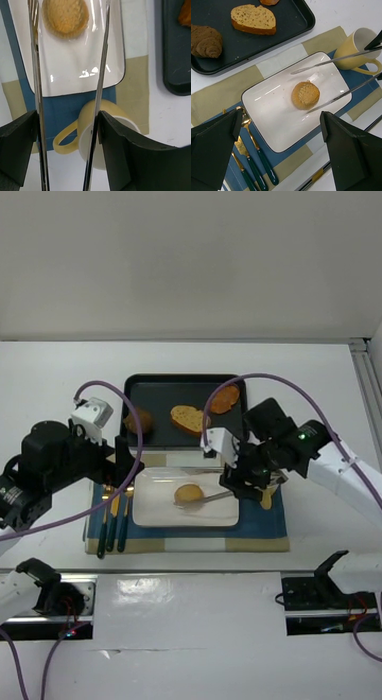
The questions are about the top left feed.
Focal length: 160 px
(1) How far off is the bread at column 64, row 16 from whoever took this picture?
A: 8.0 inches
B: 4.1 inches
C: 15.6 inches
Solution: A
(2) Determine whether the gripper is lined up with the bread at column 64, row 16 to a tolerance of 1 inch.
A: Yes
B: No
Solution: B
